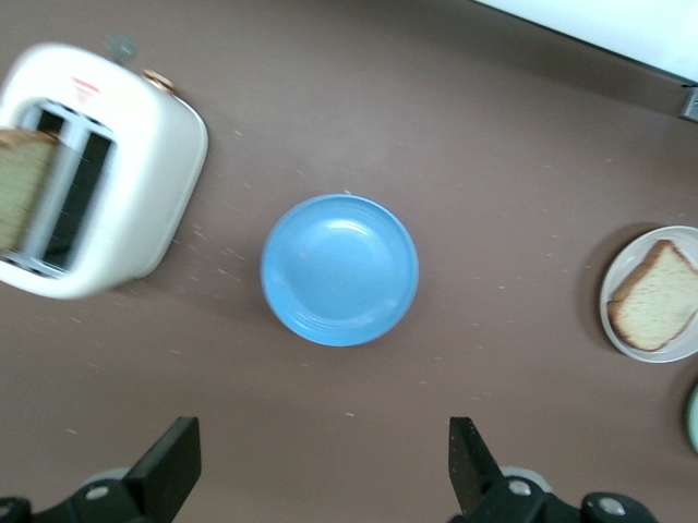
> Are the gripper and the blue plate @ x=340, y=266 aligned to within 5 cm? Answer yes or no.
yes
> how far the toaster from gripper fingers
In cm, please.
31.7 cm
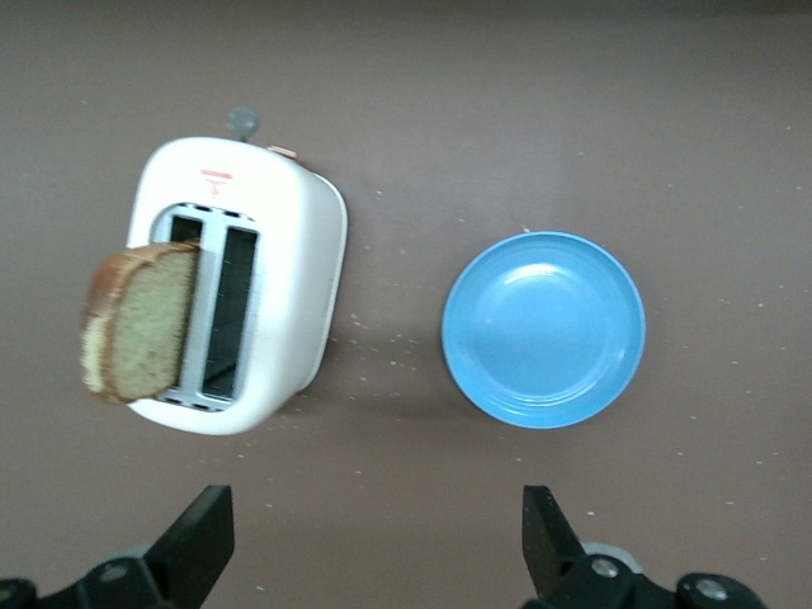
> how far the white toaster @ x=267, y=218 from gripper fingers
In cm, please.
24.1 cm
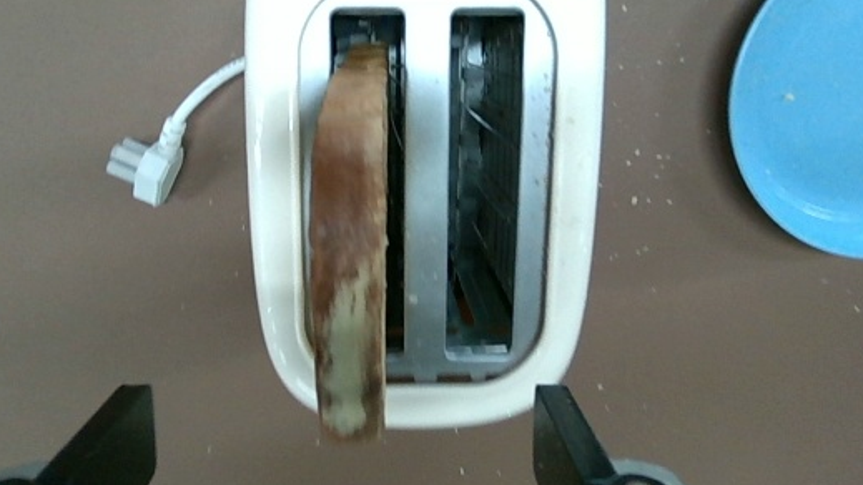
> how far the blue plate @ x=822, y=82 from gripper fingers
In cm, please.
35.8 cm
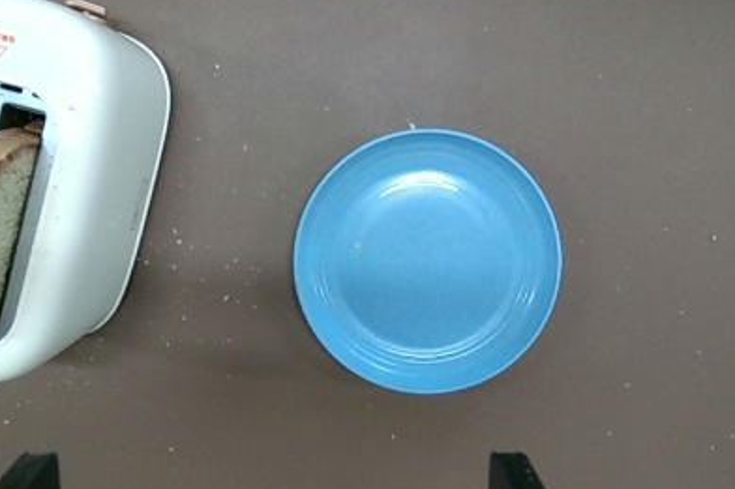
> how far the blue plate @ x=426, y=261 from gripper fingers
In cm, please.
39.6 cm
